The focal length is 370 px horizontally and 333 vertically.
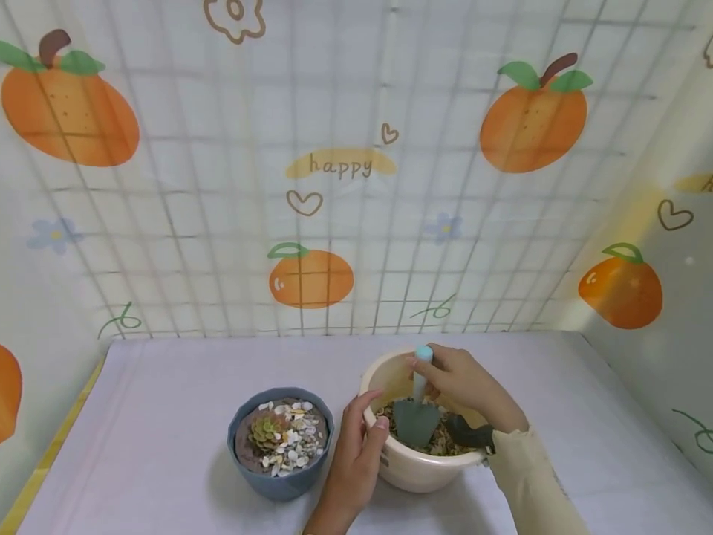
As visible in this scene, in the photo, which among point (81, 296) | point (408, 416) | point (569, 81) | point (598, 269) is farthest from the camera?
point (598, 269)

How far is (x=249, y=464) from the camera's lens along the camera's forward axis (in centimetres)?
46.7

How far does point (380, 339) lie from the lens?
81.1cm

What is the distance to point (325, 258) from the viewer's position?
0.65 metres

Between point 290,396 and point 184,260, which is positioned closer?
point 290,396

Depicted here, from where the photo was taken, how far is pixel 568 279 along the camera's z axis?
0.74 meters

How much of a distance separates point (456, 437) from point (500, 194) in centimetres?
39.8

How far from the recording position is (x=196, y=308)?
2.345 feet

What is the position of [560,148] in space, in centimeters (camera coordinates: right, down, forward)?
(30.1, -19.4, 54.6)

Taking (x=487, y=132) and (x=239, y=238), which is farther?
(x=239, y=238)

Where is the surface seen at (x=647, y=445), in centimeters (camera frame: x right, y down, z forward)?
(48.4, 33.0, 61.6)

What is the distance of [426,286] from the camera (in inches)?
28.32

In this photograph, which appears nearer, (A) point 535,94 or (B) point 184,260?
(A) point 535,94

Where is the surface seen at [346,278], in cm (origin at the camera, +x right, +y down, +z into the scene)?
(-1.9, 2.4, 69.3)

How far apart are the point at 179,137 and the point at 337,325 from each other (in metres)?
0.48

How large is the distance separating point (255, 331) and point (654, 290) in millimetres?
761

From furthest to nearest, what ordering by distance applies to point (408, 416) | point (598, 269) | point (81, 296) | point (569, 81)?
point (598, 269) → point (81, 296) → point (408, 416) → point (569, 81)

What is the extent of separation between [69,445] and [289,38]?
0.72 metres

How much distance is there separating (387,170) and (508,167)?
18.1 centimetres

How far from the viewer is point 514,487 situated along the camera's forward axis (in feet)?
1.29

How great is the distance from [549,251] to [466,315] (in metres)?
0.22

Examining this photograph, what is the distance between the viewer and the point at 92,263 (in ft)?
2.05

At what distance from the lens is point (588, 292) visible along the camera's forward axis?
756 mm
